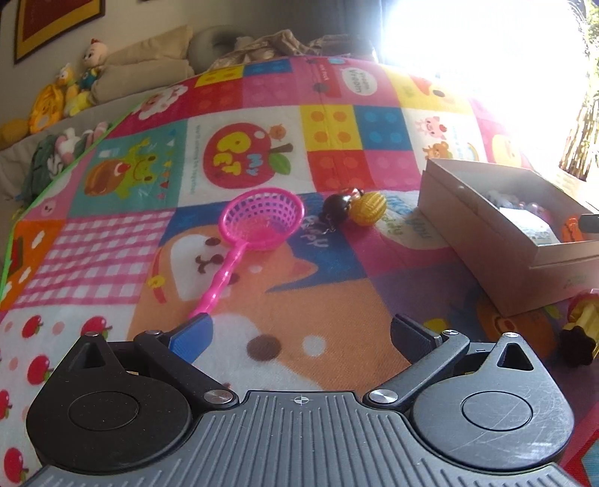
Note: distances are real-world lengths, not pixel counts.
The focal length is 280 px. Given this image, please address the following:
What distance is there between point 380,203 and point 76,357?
0.987ft

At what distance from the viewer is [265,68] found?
494mm

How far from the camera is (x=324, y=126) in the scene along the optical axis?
1.494 ft

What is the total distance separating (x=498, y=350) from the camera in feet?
0.244

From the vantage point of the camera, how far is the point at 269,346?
0.178 meters

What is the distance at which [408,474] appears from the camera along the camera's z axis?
1.35 inches

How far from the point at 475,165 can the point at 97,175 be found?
23.21 inches

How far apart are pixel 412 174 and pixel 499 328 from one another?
1.129 ft

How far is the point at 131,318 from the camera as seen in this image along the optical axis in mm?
194

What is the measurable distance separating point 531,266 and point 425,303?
3.62 inches

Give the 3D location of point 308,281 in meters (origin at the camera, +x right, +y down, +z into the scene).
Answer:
(0.007, 0.029, 0.233)

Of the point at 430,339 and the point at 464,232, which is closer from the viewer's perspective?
the point at 430,339

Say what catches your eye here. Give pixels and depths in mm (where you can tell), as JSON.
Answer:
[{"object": "play mat", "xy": [337, 300], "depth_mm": 213}, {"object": "pink scoop net", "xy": [258, 221]}]

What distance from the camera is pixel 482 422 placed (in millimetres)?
43

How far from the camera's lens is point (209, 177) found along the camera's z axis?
40.7cm

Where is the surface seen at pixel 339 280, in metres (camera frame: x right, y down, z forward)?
(0.033, 0.028, 0.232)

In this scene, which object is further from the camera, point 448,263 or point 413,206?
point 413,206

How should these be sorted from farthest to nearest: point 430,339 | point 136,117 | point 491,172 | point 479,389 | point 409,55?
point 409,55 > point 136,117 > point 491,172 > point 430,339 > point 479,389
